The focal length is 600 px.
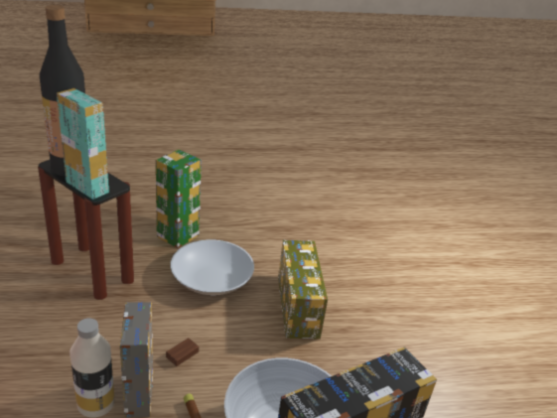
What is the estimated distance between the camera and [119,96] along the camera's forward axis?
2003 mm

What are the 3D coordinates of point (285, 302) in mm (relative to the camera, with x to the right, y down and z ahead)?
(13, 180, 1160)

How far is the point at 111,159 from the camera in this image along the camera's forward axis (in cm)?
164.5

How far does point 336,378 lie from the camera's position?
0.700 meters

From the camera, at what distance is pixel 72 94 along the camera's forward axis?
3.273 feet

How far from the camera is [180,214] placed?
4.241ft

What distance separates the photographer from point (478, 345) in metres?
1.180

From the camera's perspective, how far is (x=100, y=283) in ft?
3.778

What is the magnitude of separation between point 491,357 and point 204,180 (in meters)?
0.828

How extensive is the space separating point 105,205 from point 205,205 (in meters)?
0.244

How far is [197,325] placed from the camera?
1144mm

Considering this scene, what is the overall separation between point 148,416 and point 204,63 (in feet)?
5.445

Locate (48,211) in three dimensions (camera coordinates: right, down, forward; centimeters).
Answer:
(-45.9, 0.6, 117.4)

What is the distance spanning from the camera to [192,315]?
1.165m

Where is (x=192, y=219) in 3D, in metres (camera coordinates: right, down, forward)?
(-0.194, 0.025, 1.338)
